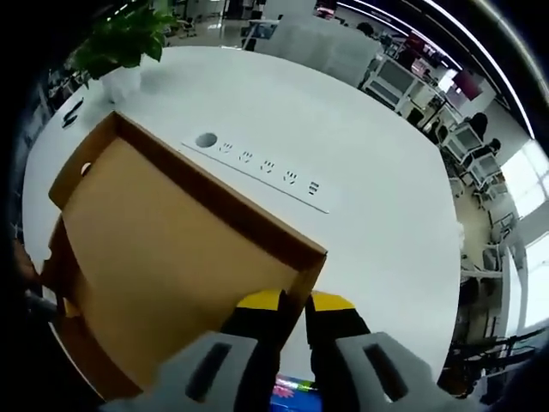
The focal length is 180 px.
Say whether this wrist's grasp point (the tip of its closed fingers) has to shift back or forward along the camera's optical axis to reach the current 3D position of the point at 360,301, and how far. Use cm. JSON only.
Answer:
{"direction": "forward", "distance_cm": 10.6}

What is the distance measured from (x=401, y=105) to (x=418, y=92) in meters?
3.159

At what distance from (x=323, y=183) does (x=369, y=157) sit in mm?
161

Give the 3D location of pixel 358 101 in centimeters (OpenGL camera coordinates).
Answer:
(24.5, 37.5, -51.1)

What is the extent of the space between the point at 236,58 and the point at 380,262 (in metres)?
0.794

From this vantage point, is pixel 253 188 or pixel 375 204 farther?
pixel 375 204

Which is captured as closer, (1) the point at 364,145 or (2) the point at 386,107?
(1) the point at 364,145

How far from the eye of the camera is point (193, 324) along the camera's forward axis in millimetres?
94

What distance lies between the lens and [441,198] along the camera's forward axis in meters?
0.411

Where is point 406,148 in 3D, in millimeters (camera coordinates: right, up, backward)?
(375, 193, -458)

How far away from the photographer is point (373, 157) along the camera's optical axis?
1.253ft

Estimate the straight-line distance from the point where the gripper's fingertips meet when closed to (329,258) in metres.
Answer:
0.136

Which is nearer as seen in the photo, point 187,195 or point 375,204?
point 187,195

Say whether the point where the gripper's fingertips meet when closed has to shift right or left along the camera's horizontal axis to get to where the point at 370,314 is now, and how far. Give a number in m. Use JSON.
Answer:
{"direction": "right", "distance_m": 0.118}

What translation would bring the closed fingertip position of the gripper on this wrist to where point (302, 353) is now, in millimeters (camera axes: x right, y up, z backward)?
(9, -136, -58)

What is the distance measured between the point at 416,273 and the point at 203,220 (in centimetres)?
37.4

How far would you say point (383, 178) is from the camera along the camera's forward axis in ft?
1.179

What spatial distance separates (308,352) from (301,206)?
21.8 centimetres

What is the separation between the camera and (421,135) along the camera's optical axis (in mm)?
574

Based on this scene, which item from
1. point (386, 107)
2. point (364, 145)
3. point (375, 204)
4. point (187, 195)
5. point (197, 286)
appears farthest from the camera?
point (386, 107)

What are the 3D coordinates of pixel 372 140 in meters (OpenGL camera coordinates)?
(0.226, 0.184, -0.416)

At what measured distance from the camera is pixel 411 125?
57.8 centimetres

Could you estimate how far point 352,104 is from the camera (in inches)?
19.19

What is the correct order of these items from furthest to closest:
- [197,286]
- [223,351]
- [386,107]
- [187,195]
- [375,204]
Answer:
[386,107]
[375,204]
[187,195]
[197,286]
[223,351]

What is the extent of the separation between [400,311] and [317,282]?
0.579 ft

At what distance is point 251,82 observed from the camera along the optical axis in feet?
1.358

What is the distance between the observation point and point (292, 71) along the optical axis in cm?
50.9
